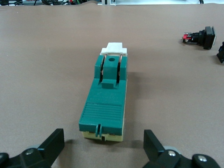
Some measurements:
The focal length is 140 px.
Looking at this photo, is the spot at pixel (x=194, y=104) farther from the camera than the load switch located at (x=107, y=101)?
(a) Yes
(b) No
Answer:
a
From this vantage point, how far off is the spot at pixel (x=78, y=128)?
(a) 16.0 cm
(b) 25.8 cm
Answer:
a
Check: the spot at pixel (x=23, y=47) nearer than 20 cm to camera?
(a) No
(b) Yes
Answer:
a
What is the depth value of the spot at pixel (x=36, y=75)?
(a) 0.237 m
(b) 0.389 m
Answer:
a
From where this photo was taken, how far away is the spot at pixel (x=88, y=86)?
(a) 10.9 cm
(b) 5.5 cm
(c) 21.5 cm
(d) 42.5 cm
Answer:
c
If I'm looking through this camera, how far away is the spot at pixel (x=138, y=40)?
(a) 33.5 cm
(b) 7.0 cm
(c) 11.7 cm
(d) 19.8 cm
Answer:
a
